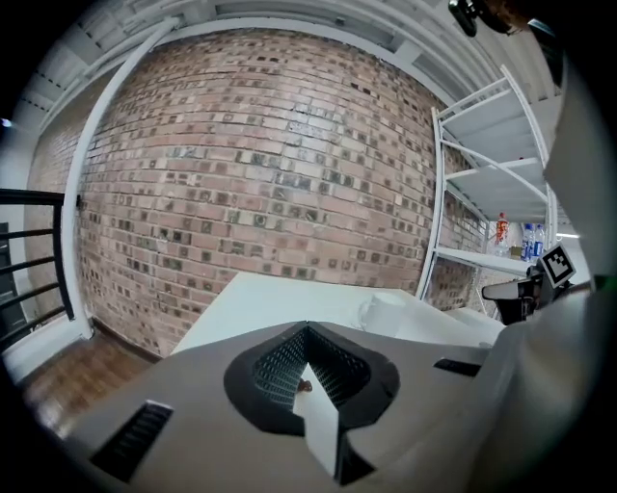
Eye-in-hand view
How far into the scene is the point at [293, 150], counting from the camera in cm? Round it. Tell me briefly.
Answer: Depth: 53 cm.
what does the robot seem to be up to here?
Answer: it's hard to tell for sure, but it may be about to handle something on the white table.
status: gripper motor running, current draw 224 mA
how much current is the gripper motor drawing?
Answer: it's drawing 224 mA.
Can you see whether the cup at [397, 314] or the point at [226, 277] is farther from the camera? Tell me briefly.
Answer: The point at [226, 277].
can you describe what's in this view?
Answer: it's a fisheye view of a room with a brick wall, a white table in front of it and a white shelf unit holding some bottles on the right. part of a gripper fills the bottom of the picture, and there's a black railing on the left.
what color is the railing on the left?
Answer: the railing is black.
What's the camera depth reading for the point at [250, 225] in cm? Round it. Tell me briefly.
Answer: Approximately 53 cm.
